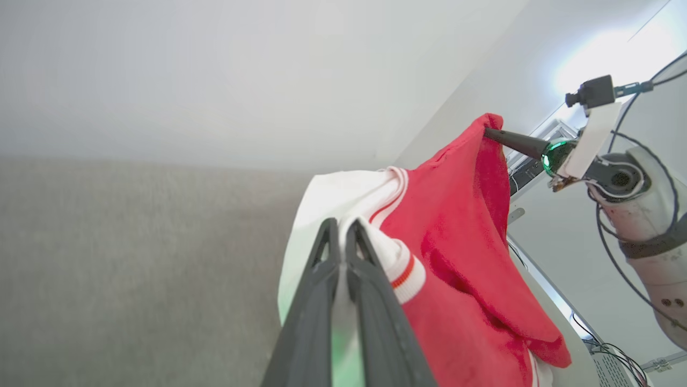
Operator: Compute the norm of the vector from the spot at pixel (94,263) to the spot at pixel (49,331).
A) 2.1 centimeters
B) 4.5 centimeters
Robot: B) 4.5 centimeters
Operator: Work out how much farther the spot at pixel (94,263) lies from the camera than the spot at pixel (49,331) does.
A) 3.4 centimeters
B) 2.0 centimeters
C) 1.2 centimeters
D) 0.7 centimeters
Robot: A) 3.4 centimeters
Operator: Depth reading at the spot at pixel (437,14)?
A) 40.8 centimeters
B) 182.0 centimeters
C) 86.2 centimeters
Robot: A) 40.8 centimeters
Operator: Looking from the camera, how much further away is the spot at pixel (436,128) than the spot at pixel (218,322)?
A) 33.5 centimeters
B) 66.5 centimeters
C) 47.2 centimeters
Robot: C) 47.2 centimeters
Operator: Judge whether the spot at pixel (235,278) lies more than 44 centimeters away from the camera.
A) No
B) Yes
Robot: A) No
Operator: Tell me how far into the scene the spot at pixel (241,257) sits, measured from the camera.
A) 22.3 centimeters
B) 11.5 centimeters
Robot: A) 22.3 centimeters
